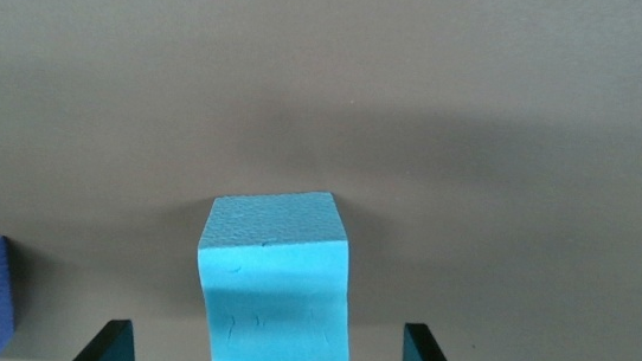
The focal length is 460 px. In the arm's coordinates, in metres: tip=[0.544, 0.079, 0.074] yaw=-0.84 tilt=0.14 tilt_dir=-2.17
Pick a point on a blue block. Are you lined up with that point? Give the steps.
Blue block: pixel (274, 284)
Spot straight below the gripper: (273, 301)
Gap right in the image ≈ 0.000 m
Gap up in the image ≈ 0.008 m
Image right, in the arm's axes = (cos(yaw), sin(yaw)) = (cos(-0.84), sin(-0.84)) = (0.667, -0.745)
Image up, in the arm's axes = (-sin(yaw), cos(yaw)) = (0.745, 0.667)
Move = gap right × image right + gap up × image up = 0.000 × (0.667, -0.745) + 0.008 × (0.745, 0.667) = (0.006, 0.005) m
Goal = tip + move = (0.544, 0.079) + (0.006, 0.005) = (0.550, 0.084) m
Distance to move = √(0.006² + 0.005²) = 0.008 m
Lined up (within 0.02 m)? 0.008 < 0.02, so yes
